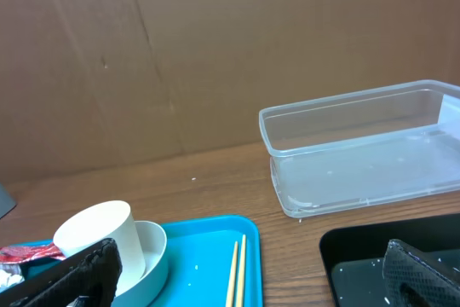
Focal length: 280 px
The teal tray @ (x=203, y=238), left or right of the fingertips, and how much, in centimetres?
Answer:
6.5 centimetres left
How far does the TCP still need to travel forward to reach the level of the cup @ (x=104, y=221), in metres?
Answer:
0.161 metres
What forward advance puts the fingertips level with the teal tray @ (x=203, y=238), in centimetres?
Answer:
21.8 centimetres
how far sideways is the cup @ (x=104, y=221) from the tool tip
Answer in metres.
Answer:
0.156 metres left
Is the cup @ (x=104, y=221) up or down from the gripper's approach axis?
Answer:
down
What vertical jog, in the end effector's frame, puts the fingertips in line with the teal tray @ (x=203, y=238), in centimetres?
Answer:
18.9 centimetres down
